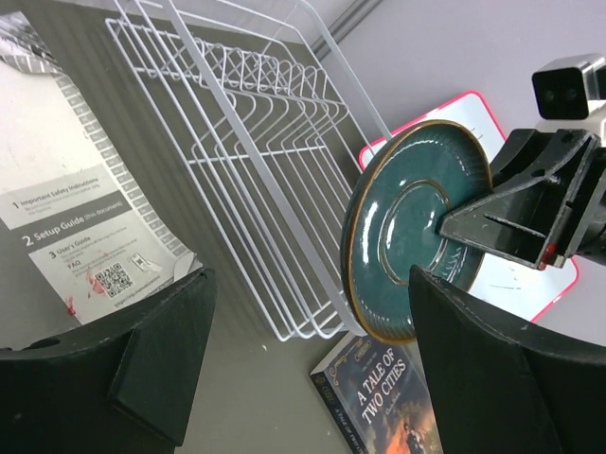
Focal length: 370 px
Q: If the robot picked up the rack at (247, 103) and carried it to the teal plate at (432, 169), would that object end up farther from the camera or closer to it than where it started?
A: closer
Q: In this photo, with respect to the rack at (247, 103), does the teal plate at (432, 169) appear left or right?
A: right
